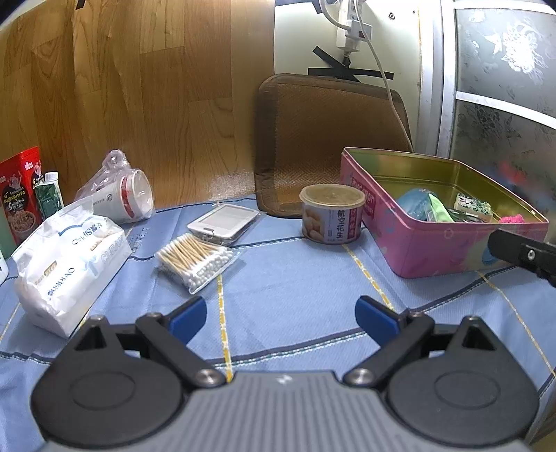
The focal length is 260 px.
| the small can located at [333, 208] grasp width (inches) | 3.0 |
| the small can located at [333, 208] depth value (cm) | 30.1 |
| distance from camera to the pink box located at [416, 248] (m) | 0.243 |
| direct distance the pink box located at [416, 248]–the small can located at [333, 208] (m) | 0.108 |
